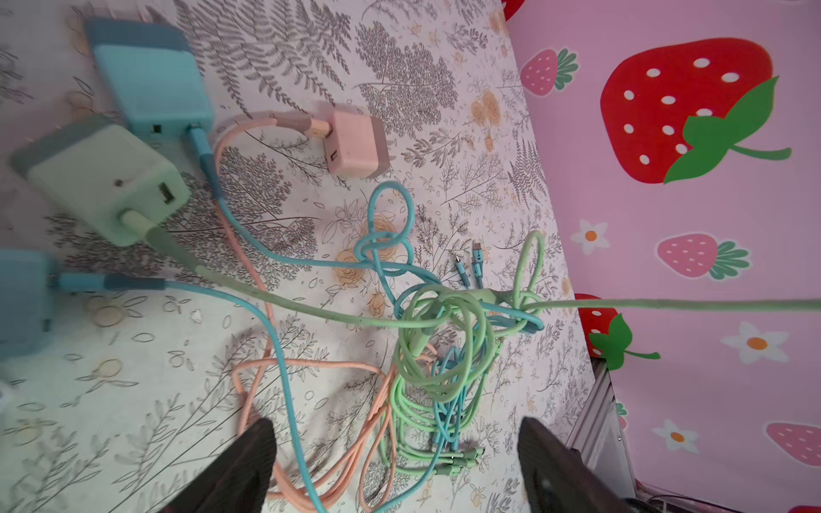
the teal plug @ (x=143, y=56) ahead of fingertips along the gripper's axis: 0.12 m
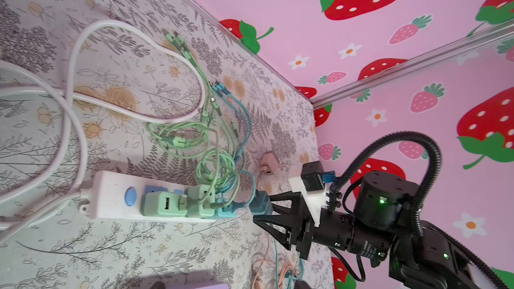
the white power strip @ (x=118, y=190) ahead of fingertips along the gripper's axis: 0.15 m
